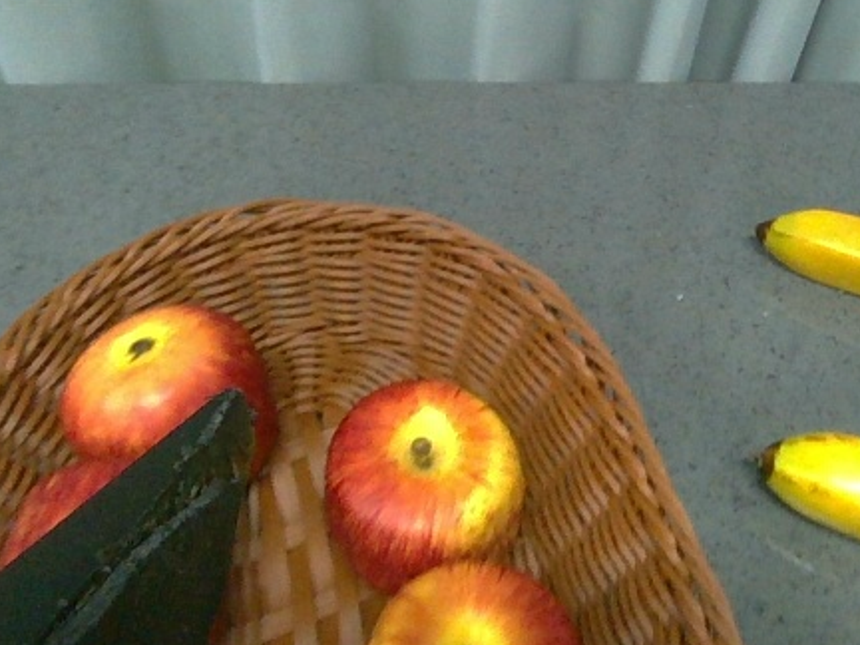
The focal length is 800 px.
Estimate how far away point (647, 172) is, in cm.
49.2
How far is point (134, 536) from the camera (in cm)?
7.3
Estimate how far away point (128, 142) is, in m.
0.468
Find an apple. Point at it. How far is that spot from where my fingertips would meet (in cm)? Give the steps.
Where the fingertips would meet: at (571, 401), depth ≈ 10.2 cm
Apple: at (425, 472), depth ≈ 25.4 cm
Forward = object depth - fingertip depth = 25.4 - 10.2 = 15.2 cm
Right of the fingertips ≈ -3.3 cm
Down from the fingertips ≈ 5.5 cm
Distance = sqrt(forward^2 + right^2 + down^2) = sqrt(15.2^2 + (-3.3)^2 + 5.5^2) = 16.5 cm
